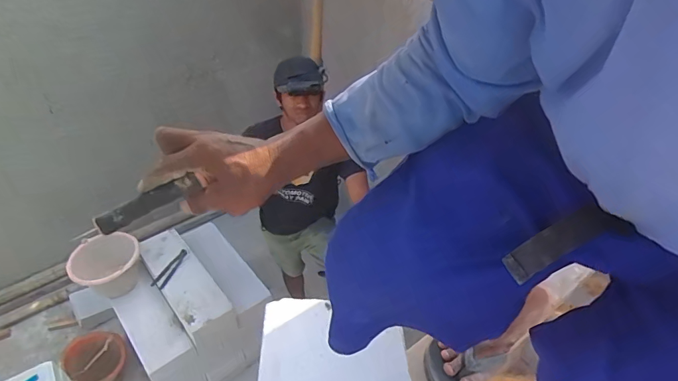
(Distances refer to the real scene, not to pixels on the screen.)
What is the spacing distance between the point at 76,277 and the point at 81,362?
22.90 inches

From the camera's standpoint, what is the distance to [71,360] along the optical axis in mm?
1847

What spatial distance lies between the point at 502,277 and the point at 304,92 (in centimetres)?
94.7

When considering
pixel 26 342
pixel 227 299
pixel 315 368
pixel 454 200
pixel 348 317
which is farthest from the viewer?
pixel 26 342

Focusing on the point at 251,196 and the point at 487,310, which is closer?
the point at 251,196

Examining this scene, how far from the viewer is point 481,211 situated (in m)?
0.380

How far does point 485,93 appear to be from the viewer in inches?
12.56

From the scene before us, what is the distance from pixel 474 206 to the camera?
0.378 m

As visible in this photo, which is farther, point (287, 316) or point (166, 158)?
point (287, 316)

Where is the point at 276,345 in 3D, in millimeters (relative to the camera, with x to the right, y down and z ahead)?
(-81, 200, 556)

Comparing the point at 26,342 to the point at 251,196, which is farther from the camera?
the point at 26,342

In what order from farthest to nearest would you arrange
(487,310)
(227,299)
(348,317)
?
(227,299), (487,310), (348,317)

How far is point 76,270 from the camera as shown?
4.920ft

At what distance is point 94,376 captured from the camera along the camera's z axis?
1.728 metres

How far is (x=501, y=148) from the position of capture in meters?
0.361

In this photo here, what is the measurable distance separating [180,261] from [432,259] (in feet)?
4.946

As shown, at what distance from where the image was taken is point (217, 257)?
5.572ft

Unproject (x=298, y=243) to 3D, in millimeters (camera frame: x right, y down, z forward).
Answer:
(-159, 209, 1708)

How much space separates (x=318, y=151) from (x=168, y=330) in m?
1.439

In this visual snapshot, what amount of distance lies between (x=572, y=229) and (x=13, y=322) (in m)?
2.257

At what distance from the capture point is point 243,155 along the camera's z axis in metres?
0.386

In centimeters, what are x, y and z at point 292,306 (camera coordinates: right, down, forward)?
(-6.5, 16.2, 59.8)

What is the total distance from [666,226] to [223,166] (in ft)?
1.037
